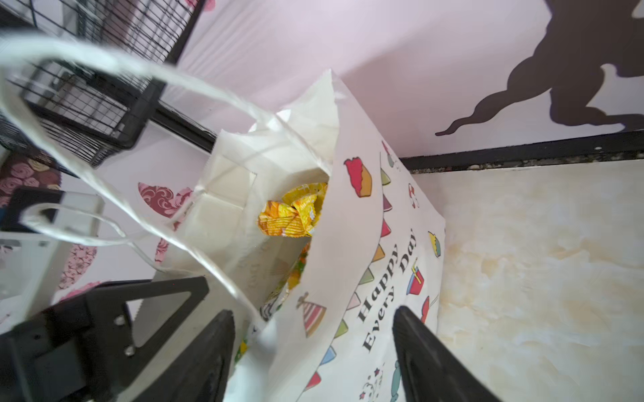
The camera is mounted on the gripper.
Depth estimate for the spot at <96, 103>, please.
The spot at <96, 103> sits about 39.9 centimeters away.

I need to know: is the spot at <102, 307> over 10 centimeters from the camera? (Y/N)
Y.

Would you say the spot at <49, 14> sits under 61 centimeters away from the camera? (Y/N)
Y.

distance camera the spot at <213, 202>
Estimated at 22.3 centimeters.

How far is the spot at <408, 322> from where the picture was taken?
Around 7.7 centimeters.

which is nearer, the spot at <537, 300> or the spot at <382, 163>
It's the spot at <382, 163>.

